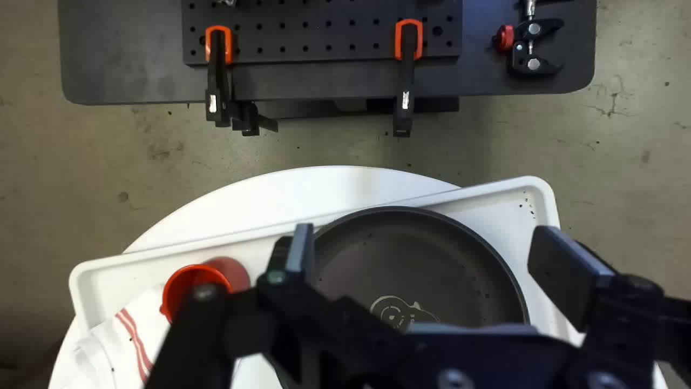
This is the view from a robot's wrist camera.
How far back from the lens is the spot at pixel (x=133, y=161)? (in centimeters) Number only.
134.6
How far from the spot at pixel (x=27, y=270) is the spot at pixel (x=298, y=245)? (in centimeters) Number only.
173.4
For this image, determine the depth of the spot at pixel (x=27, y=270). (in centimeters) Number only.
142.6
